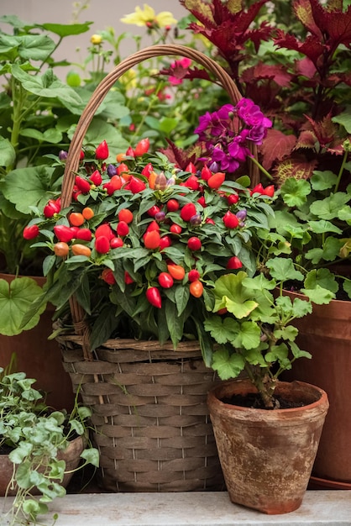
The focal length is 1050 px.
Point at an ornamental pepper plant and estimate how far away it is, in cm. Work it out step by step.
Pixel: (149, 242)
Endpoints: (26, 320), (270, 189)
Apparent span = sqrt((270 - 26)**2 + (320 - 189)**2) = 277 px
Actual span ~ 31.9 cm
Distance from the camera = focal length * actual span / apparent span = 1050 * 31.9 / 277 = 120.9 cm
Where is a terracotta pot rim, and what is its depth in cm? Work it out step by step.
Pixel: (268, 411)
Endpoints: (209, 396), (327, 400)
Apparent span = sqrt((327 - 209)**2 + (400 - 396)**2) = 118 px
Actual span ~ 13.4 cm
Distance from the camera = focal length * actual span / apparent span = 1050 * 13.4 / 118 = 119.2 cm
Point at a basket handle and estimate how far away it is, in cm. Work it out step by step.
Pixel: (86, 123)
Endpoints: (74, 324), (177, 44)
Apparent span = sqrt((177 - 74)**2 + (324 - 44)**2) = 298 px
Actual span ~ 35.1 cm
Distance from the camera = focal length * actual span / apparent span = 1050 * 35.1 / 298 = 123.7 cm
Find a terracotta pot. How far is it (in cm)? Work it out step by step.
Pixel: (268, 445)
Endpoints: (266, 512), (280, 383)
Apparent span = sqrt((280 - 266)**2 + (512 - 383)**2) = 130 px
Actual span ~ 14.5 cm
Distance from the camera = focal length * actual span / apparent span = 1050 * 14.5 / 130 = 117.1 cm
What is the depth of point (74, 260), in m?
1.147
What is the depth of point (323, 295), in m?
1.183
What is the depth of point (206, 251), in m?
1.219
